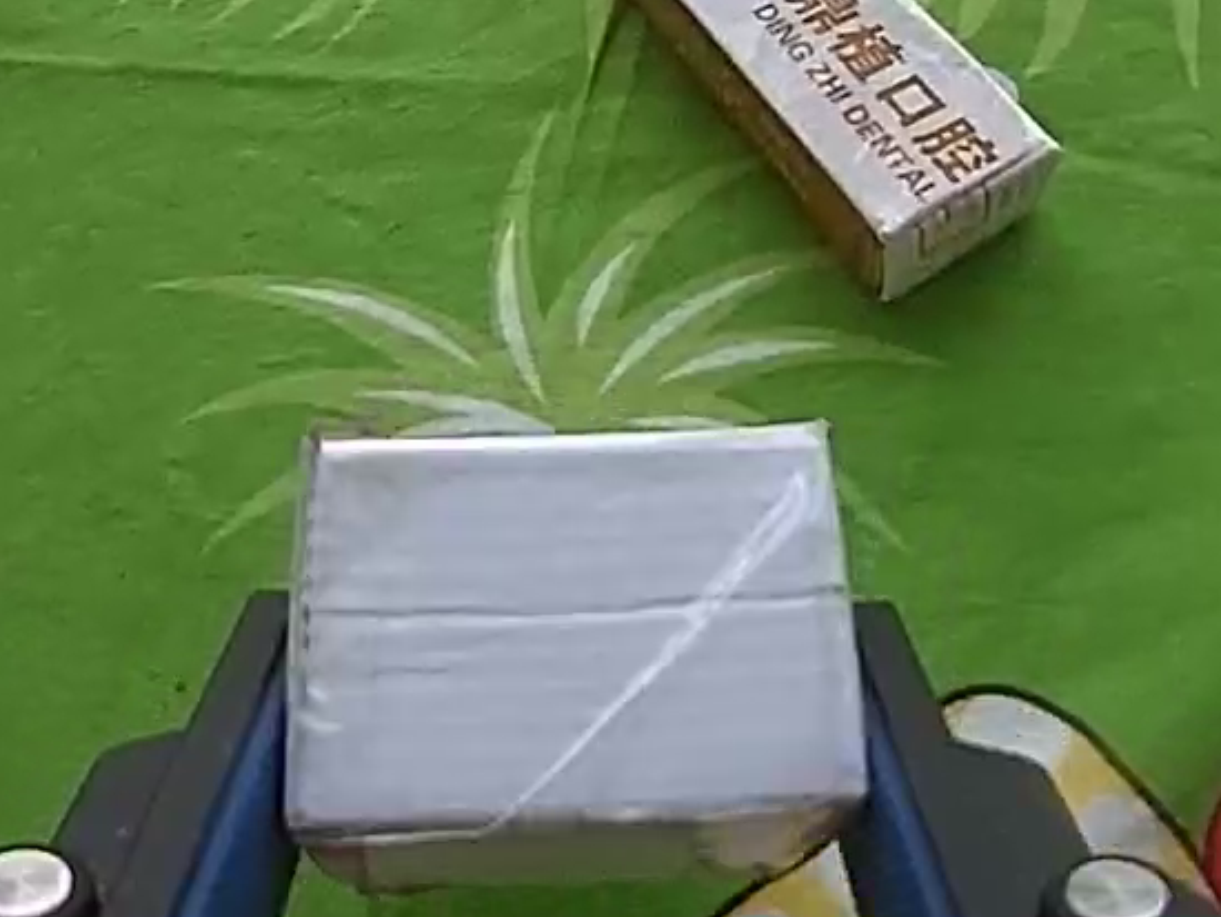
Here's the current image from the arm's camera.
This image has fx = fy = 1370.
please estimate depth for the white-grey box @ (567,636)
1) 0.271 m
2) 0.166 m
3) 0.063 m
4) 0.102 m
4) 0.102 m
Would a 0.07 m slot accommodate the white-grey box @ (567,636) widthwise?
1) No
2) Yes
2) Yes
